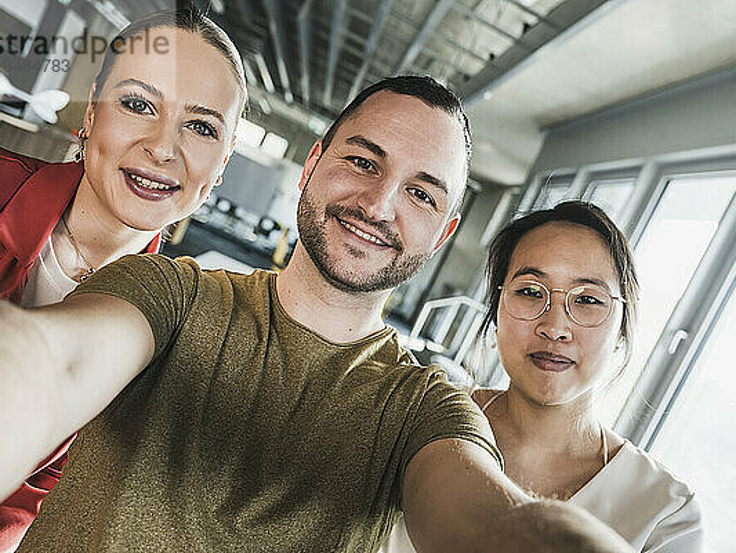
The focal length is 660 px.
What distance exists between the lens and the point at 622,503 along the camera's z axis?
1409 mm

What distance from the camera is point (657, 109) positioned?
409cm

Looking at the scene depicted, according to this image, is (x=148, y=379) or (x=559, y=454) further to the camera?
(x=559, y=454)

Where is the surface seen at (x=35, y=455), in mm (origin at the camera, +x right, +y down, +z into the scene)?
(-320, 172, 639)

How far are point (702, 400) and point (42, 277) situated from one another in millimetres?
3054

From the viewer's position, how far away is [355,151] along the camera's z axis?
1248 millimetres

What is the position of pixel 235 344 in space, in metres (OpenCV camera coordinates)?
(-0.21, 0.11, 1.04)

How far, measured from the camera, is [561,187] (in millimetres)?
4903

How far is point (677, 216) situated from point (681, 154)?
1.22 feet

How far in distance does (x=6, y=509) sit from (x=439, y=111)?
1.11 m

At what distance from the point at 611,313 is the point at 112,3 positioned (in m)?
6.78

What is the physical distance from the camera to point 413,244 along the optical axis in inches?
46.7

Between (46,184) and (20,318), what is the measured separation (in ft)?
2.55

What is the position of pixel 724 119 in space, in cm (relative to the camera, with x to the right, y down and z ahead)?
(183, -81, 334)

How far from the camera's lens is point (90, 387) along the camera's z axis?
80 cm

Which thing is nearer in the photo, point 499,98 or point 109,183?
point 109,183

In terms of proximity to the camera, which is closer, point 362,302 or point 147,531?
point 147,531

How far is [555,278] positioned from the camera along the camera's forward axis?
152 cm

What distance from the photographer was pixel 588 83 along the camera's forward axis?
4.95m

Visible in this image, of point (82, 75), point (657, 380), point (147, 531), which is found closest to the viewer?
point (147, 531)

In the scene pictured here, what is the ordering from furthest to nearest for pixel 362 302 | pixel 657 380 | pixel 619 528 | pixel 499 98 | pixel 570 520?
1. pixel 499 98
2. pixel 657 380
3. pixel 619 528
4. pixel 362 302
5. pixel 570 520

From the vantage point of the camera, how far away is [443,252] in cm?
654

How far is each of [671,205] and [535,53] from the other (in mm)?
1240
